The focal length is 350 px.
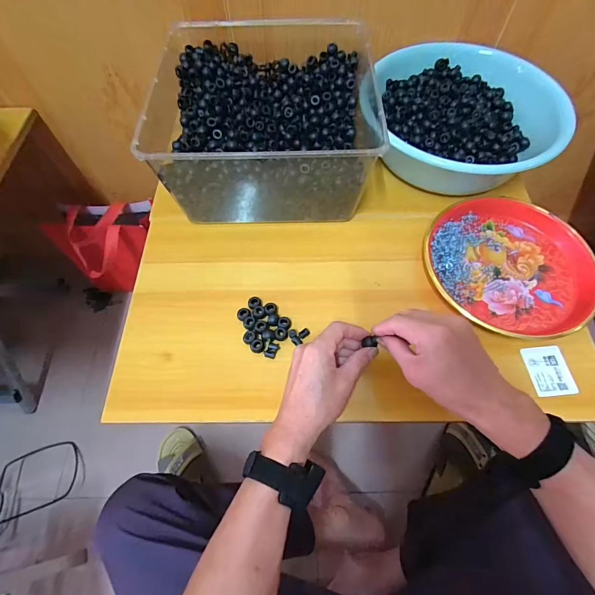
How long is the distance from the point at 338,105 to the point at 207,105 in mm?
203

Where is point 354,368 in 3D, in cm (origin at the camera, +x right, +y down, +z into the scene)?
(6.2, 7.7, 37.2)

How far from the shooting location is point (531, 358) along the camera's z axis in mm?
423

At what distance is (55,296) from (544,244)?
3.787 feet

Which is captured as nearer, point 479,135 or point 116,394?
point 116,394

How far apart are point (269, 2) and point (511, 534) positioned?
82.4cm

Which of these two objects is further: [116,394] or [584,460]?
[116,394]

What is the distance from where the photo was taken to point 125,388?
0.410 m

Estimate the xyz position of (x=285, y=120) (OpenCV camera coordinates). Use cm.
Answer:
(-1.9, -28.5, 55.7)

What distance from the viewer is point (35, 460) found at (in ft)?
2.700

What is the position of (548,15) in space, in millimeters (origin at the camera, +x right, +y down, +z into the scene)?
(405, -454, 557)

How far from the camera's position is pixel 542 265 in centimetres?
47.9

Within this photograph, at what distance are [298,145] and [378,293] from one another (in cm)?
27.6

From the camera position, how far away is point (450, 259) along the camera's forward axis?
18.53 inches

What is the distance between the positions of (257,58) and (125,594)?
820 mm

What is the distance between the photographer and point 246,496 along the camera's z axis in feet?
1.028

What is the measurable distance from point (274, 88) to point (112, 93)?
321 mm

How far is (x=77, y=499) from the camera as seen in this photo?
2.514 ft

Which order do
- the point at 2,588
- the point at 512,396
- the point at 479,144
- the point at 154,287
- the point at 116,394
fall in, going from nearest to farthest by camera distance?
1. the point at 512,396
2. the point at 116,394
3. the point at 154,287
4. the point at 479,144
5. the point at 2,588

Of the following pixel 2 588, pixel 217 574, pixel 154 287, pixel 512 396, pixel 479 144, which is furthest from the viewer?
pixel 2 588

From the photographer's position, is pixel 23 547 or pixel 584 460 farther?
pixel 23 547

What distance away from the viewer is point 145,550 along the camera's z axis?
1.542 ft

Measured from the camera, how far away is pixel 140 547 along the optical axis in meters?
0.471
